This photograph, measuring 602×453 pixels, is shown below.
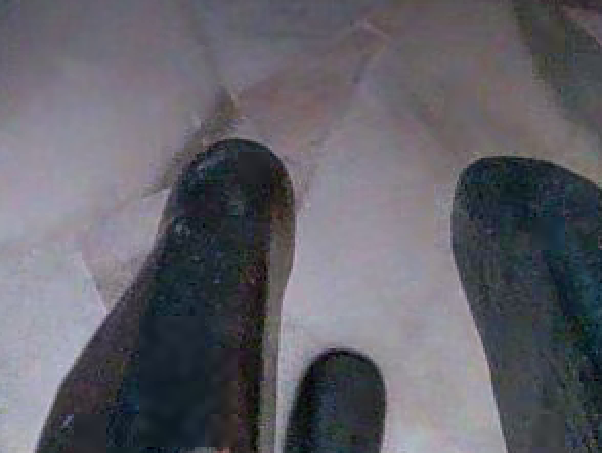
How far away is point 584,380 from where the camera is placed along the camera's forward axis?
0.067 metres

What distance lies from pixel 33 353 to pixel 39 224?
101 millimetres

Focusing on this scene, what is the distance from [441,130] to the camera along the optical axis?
68.8 centimetres

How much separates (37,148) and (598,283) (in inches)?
25.15

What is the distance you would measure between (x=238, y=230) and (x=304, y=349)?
1.987 ft

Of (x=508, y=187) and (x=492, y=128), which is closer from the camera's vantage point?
(x=508, y=187)

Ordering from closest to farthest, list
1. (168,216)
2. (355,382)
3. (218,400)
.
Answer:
(218,400)
(168,216)
(355,382)

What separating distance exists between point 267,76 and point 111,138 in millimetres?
138

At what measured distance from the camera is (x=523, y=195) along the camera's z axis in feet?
0.279

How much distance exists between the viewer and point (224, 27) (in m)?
0.678

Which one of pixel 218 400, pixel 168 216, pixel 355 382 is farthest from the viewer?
pixel 355 382

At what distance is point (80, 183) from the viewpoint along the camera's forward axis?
66.0cm

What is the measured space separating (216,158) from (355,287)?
23.35 inches

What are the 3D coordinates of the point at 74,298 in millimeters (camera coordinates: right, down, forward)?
(-181, 57, 655)

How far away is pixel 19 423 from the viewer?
64.8cm

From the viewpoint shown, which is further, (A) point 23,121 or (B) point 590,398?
(A) point 23,121

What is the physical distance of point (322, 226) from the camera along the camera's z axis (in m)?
0.680

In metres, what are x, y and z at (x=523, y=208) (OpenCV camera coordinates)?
(0.022, -0.002, 0.083)

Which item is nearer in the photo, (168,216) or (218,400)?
(218,400)

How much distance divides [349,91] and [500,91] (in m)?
0.129

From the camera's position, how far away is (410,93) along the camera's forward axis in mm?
688

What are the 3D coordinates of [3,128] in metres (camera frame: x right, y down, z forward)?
(-0.244, -0.080, 0.658)

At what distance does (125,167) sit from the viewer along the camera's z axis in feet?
2.178
